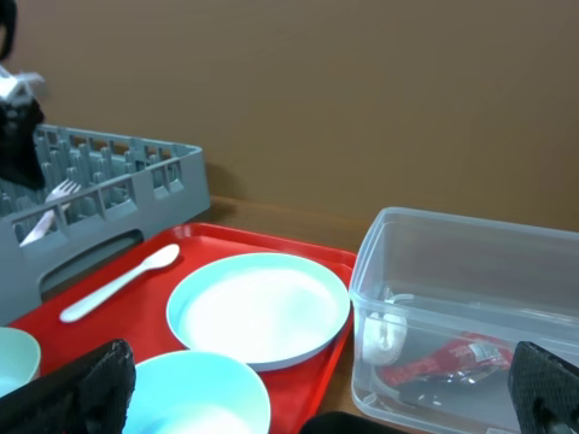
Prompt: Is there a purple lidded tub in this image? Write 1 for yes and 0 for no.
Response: 0

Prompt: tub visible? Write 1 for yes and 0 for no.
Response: 1

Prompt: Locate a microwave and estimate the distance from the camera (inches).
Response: No microwave in view

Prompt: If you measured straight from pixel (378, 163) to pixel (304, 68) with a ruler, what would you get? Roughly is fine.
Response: Around 7 in

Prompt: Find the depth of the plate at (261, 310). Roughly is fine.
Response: Around 16 in

